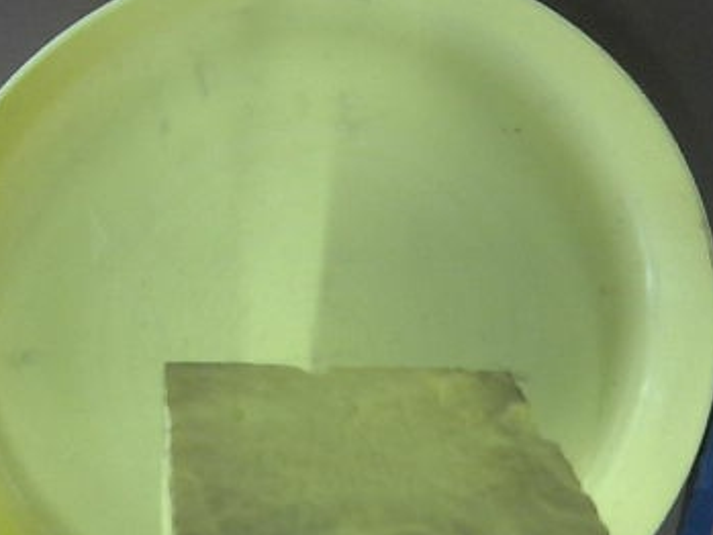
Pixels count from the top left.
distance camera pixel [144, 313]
Looking through the camera, pixel [144, 313] is about 0.220 m away.
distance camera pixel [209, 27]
Looking through the camera, pixel [209, 27] is about 0.202 m away.
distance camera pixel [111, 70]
Looking through the camera, pixel [111, 70] is about 0.201 m away.
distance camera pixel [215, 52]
Looking through the camera, pixel [215, 52] is about 0.206 m away.
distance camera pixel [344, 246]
Looking through the camera, pixel [344, 246] is about 0.223 m away.
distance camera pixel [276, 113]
Looking through the camera, pixel [276, 113] is about 0.212 m away.
